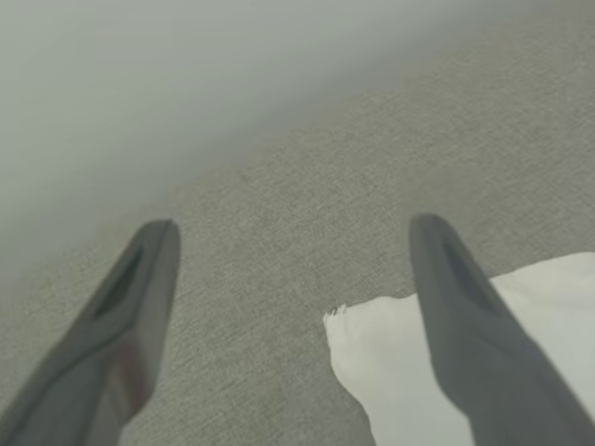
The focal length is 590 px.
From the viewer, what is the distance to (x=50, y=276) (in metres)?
0.358

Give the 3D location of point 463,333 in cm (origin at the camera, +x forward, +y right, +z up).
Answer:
(8.1, 2.3, -1.5)

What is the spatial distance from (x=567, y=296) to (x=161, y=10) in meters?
0.356

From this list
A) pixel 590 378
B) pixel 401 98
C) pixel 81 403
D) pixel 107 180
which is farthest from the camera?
pixel 107 180

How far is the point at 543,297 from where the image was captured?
0.871 ft

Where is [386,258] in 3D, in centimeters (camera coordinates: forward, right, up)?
(30.3, 4.6, -1.8)

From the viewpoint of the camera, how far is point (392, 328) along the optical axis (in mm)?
275

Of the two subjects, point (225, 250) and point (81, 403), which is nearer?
point (81, 403)

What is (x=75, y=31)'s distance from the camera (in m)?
0.430

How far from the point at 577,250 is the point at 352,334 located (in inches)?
4.65

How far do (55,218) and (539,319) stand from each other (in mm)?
425

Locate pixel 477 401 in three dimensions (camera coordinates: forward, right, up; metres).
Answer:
(0.076, 0.024, -0.023)

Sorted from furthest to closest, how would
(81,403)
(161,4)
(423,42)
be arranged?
(423,42) > (161,4) > (81,403)

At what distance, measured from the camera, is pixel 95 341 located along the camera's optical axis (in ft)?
0.266

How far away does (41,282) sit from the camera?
35.7cm

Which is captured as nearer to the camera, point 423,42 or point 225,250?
point 225,250

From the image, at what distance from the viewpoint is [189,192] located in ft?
1.236

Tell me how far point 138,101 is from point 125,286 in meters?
0.431

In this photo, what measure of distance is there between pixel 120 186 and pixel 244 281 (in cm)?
27.0

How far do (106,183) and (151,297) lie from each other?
0.469m

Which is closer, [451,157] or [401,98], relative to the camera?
[451,157]

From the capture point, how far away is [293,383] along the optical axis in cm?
27.2

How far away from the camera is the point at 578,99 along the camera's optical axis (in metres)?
0.345
